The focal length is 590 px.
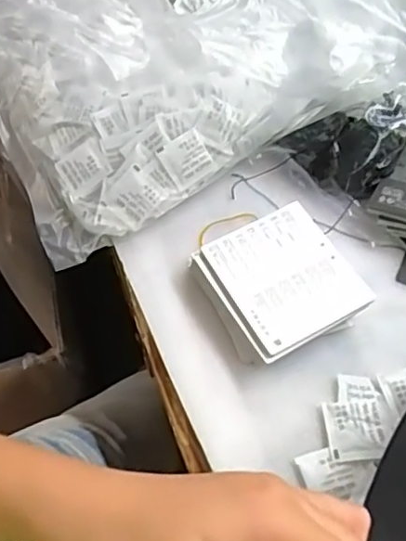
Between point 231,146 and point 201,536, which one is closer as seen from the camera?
point 201,536

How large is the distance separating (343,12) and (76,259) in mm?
362

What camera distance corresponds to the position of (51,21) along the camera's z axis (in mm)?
541

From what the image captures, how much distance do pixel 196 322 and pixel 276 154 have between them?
0.568ft

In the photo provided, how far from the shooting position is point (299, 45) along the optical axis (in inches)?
21.47

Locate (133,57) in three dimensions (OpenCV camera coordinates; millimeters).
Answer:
(-64, -197, 521)

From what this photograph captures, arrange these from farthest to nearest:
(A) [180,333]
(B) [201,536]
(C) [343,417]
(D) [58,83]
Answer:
(D) [58,83] > (A) [180,333] > (C) [343,417] > (B) [201,536]

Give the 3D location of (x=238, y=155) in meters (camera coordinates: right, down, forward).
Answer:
(0.031, -0.104, 0.519)

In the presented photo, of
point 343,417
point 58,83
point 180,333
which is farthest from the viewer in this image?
point 58,83

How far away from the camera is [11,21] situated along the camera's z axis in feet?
1.853

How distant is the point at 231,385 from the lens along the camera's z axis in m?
0.440

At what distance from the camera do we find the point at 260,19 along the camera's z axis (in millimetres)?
536

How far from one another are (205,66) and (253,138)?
0.248 ft

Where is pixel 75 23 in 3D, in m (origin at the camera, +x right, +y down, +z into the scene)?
(-0.125, -0.244, 0.552)

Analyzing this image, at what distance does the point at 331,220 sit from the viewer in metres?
0.508

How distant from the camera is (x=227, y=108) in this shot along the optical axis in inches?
19.53

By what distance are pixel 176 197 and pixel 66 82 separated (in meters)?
0.153

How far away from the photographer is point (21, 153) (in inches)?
20.96

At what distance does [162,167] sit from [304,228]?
0.419 feet

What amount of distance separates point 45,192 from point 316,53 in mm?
289

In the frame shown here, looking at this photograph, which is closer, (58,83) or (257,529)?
(257,529)

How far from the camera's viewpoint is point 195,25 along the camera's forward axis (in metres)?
0.525

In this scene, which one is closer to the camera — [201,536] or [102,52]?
[201,536]
